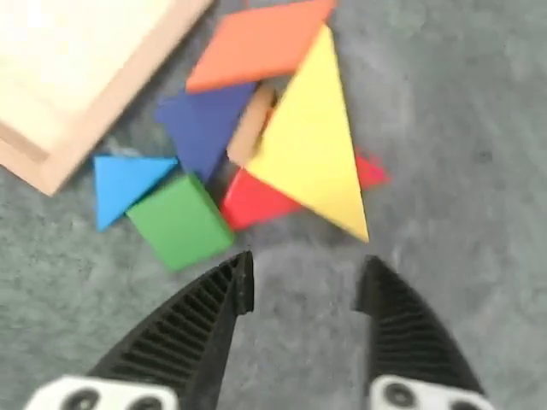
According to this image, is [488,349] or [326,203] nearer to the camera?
[326,203]

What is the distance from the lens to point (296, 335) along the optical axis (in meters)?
0.217

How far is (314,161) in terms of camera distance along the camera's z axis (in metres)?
0.181

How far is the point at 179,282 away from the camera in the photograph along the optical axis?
196mm

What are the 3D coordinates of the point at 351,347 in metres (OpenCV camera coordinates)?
(0.048, 0.086, 0.227)

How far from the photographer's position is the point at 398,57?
0.622ft

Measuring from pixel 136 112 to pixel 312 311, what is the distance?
0.137 m

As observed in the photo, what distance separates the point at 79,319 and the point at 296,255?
4.39 inches

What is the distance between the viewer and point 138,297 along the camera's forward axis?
19.4cm

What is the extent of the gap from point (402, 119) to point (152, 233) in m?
0.135

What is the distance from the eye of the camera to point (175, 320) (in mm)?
96

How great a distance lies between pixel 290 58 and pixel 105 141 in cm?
8.9

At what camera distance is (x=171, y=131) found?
0.170m

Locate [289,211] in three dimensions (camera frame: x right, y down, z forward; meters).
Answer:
(0.010, 0.006, 0.197)

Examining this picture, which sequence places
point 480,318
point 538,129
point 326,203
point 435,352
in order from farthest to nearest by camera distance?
point 480,318, point 538,129, point 326,203, point 435,352

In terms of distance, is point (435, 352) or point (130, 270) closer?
point (435, 352)

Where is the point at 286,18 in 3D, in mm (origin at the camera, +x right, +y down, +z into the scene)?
(8, -78, 167)

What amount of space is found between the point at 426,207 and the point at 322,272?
67 millimetres

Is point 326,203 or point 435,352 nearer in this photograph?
point 435,352

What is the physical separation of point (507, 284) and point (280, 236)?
147 mm

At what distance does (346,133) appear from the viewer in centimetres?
18.2

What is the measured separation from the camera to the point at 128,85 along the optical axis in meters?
0.162

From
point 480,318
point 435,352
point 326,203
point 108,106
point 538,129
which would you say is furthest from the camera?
point 480,318
